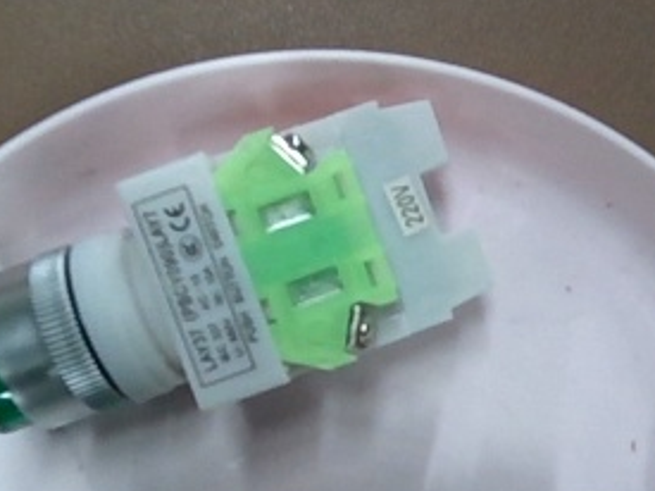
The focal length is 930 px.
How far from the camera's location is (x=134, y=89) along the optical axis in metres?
0.151

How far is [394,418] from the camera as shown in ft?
0.542

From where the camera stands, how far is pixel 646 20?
0.547ft

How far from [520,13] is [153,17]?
0.213 feet

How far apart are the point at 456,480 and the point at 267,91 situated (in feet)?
0.248

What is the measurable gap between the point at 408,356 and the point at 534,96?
0.050 m

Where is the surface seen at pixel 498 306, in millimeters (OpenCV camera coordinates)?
(31, 11, 165)

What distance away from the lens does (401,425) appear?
0.542ft

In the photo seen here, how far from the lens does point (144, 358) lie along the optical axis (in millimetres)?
142

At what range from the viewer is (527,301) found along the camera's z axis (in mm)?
164

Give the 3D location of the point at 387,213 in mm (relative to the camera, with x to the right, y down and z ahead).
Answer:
(9, -5, 143)

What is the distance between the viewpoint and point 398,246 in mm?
144

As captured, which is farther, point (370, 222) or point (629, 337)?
point (629, 337)

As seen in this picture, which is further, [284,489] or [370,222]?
[284,489]

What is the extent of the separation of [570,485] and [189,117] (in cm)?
9.3

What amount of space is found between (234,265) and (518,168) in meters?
0.054

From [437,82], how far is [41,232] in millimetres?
70

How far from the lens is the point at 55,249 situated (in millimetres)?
147

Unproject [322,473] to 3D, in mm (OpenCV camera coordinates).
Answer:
(-1, 41, 166)

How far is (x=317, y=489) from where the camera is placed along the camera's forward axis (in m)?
0.166

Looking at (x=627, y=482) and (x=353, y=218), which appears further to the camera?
(x=627, y=482)
